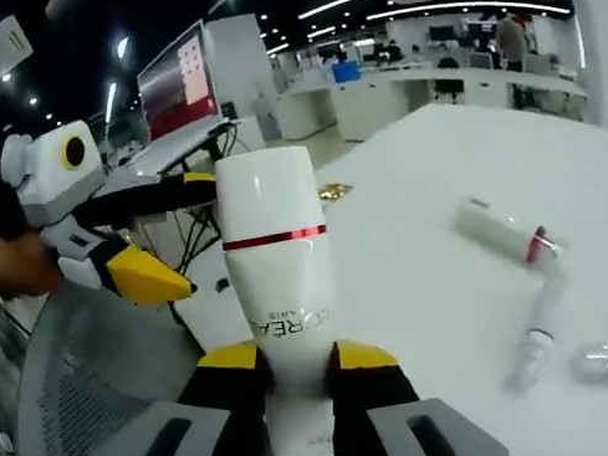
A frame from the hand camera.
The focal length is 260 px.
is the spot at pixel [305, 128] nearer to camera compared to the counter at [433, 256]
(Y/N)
N

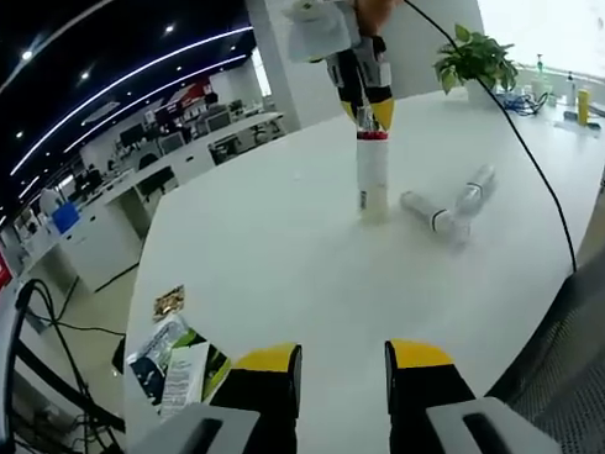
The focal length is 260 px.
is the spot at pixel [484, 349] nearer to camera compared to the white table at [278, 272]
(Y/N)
Y

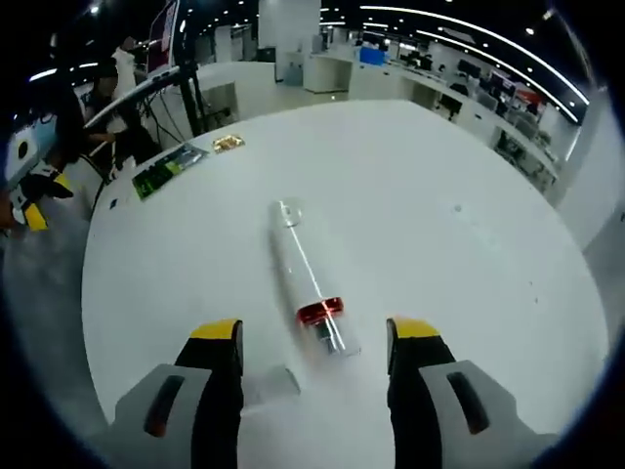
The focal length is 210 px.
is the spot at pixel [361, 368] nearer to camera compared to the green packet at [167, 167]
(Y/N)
Y

